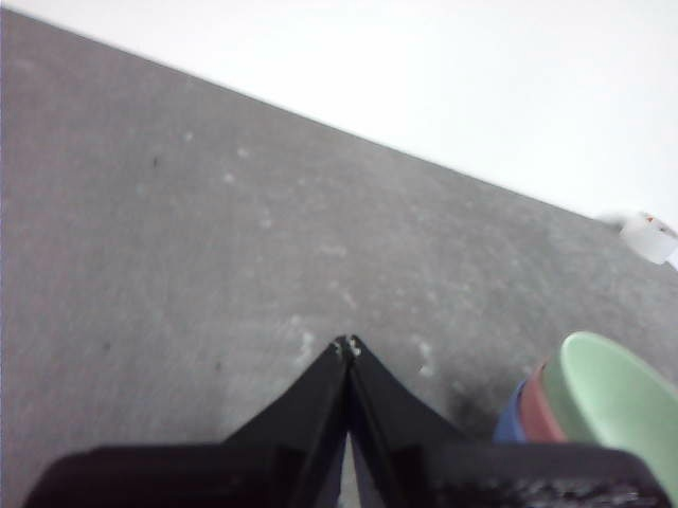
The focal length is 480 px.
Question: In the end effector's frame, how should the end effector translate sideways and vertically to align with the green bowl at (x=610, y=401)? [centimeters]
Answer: 20.8 cm right, 17.1 cm down

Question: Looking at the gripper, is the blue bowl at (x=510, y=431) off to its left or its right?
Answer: right

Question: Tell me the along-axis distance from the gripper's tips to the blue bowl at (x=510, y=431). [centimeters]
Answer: 15.6 cm

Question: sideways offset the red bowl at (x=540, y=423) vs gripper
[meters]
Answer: 0.124 m right

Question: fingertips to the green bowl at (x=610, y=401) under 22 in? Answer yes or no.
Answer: yes

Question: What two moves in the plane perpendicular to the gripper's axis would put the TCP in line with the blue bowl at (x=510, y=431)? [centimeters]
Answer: 11.3 cm right, 16.0 cm down

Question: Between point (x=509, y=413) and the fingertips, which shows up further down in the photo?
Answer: point (x=509, y=413)

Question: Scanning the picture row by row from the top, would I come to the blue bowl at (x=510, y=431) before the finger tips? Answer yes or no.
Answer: no

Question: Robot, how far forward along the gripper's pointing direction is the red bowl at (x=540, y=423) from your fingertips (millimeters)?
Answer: 137 mm

